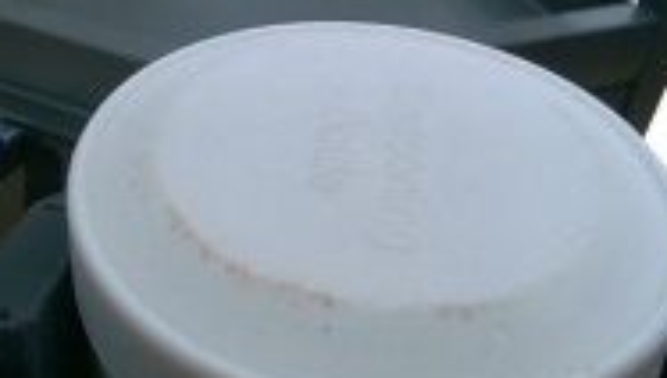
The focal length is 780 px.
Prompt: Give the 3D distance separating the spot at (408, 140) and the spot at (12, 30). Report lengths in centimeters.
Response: 13.8 centimeters.

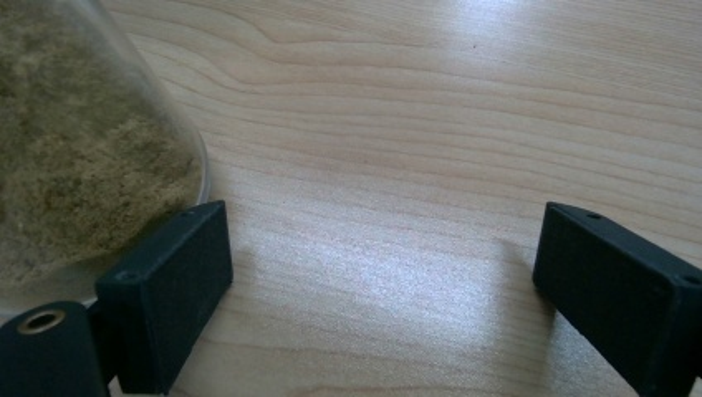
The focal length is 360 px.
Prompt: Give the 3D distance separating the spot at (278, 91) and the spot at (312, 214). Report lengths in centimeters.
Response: 6.8 centimeters.

